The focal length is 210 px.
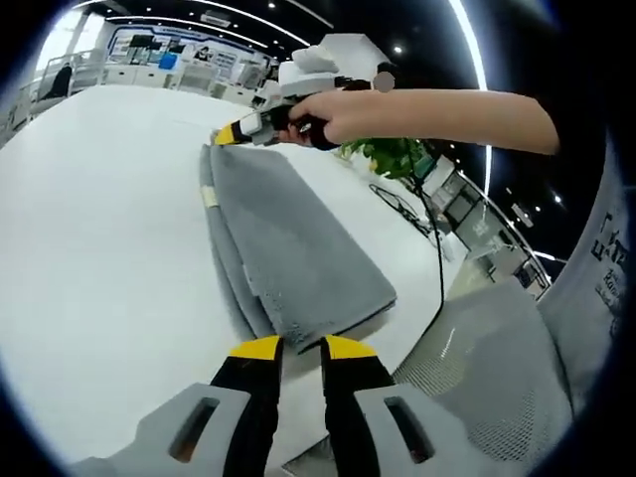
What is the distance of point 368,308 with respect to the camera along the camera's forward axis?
0.189 metres

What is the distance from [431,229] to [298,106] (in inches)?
30.24

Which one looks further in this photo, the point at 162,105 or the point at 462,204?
the point at 462,204

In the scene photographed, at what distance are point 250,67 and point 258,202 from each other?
3.717 meters

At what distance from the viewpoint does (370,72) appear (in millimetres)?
2676

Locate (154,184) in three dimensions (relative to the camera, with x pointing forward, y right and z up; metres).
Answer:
(0.191, -0.188, 0.067)

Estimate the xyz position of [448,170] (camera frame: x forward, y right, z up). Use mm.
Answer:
(4824, 3851, 2006)

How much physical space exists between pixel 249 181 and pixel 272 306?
0.628 feet

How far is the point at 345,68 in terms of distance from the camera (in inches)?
100.92

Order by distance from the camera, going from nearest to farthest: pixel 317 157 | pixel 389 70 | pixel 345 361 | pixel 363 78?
pixel 345 361
pixel 317 157
pixel 389 70
pixel 363 78

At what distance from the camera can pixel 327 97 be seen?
19.0 centimetres

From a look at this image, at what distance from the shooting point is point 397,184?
1351 mm

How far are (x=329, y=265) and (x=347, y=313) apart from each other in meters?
0.058

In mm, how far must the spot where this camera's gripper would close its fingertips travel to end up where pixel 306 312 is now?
31

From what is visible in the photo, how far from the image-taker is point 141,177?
18.6cm

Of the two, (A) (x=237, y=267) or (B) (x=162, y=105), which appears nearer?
(A) (x=237, y=267)

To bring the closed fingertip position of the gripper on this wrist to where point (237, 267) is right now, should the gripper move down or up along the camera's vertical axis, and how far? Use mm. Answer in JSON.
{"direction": "up", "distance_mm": 28}

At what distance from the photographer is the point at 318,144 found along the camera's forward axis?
0.812 ft

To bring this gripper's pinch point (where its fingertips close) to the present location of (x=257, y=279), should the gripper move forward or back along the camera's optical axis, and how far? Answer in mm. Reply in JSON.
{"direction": "forward", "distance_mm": 36}

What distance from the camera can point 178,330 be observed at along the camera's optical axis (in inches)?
4.36

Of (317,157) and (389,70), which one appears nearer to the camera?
(317,157)

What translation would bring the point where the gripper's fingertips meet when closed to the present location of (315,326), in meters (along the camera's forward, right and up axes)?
(0.023, 0.004, -0.013)

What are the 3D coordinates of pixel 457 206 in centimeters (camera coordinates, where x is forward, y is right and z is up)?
(486.0, 408.0, 98.5)

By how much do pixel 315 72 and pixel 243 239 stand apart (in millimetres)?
217

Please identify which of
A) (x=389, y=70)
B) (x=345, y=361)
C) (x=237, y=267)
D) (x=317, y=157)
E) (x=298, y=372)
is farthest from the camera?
(x=389, y=70)

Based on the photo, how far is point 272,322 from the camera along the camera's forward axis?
13.6 centimetres

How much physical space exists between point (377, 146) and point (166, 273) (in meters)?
0.825
